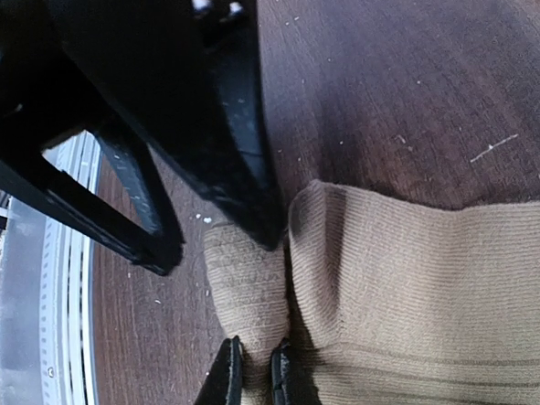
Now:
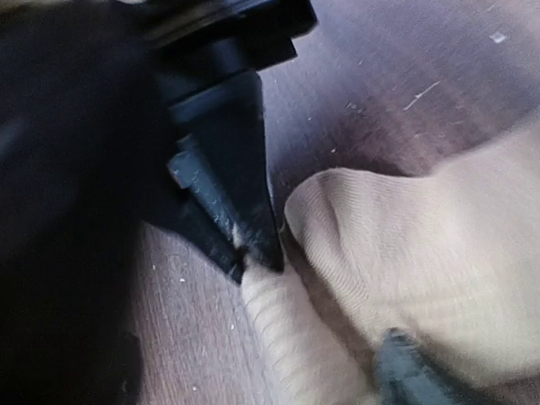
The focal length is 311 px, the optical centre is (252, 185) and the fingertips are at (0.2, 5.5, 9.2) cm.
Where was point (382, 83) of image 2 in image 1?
[445, 117]
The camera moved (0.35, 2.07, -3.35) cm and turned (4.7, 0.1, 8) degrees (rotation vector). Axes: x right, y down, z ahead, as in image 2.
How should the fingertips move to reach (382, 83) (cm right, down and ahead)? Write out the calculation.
Match in image 1: (445, 117)
Lens distortion: too large to triangulate
Depth by eye: about 12.2 cm
Right of the camera: about 5.6 cm
Down from the camera: about -4.4 cm
Offset = (right, down, depth) - fingertips = (5.6, -4.4, 12.2) - (0.2, 5.5, 9.2) = (5.4, -9.9, 3.0) cm
Is that point where the fingertips would close? no
